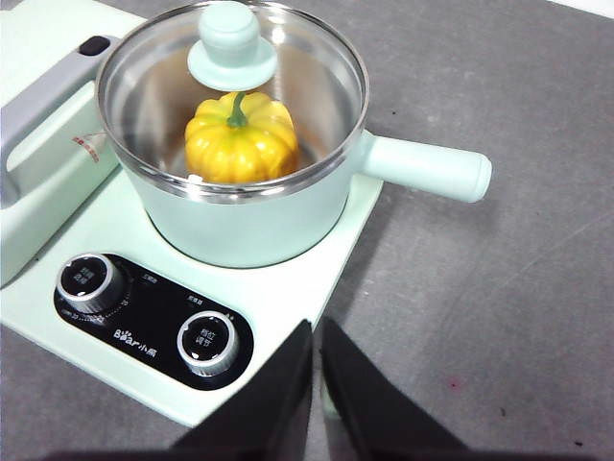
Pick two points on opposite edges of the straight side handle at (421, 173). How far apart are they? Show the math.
True size ≈ 2.8 cm
Endpoints: (418, 189), (429, 145)
Apparent size = √((429 − 418)² + (189 − 145)²) = 45 px
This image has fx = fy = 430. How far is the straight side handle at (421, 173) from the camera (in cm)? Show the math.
Distance from the camera = focal length × true size / apparent size = 430 × 2.8 / 45 = 26.8 cm
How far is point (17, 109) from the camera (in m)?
0.26
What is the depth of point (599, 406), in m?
0.31
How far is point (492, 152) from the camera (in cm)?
43.5
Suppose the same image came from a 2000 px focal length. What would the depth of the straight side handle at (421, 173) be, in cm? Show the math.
Distance from the camera = focal length × true size / apparent size = 2000 × 2.8 / 45 = 124.4 cm
